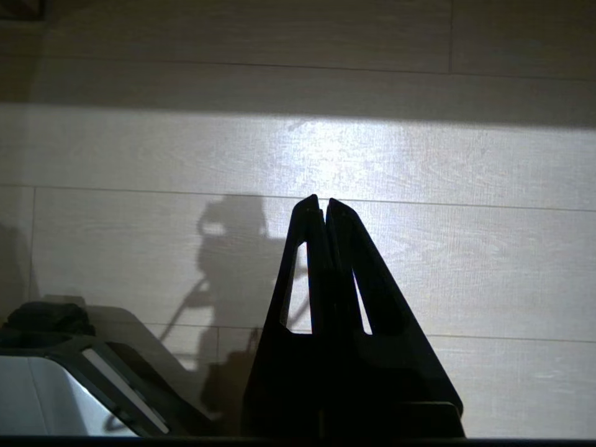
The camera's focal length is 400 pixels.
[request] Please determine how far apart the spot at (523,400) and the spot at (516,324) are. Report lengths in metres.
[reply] Around 0.113 metres, point to point.
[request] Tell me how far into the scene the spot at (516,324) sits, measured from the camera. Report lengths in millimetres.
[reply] Roughly 578 millimetres from the viewpoint.
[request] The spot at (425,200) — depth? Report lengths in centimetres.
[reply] Close to 57.6 centimetres.
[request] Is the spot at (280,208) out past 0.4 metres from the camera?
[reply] Yes.
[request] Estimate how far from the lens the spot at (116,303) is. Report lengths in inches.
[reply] The depth is 22.5 inches.
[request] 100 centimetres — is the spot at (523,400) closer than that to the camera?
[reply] Yes.
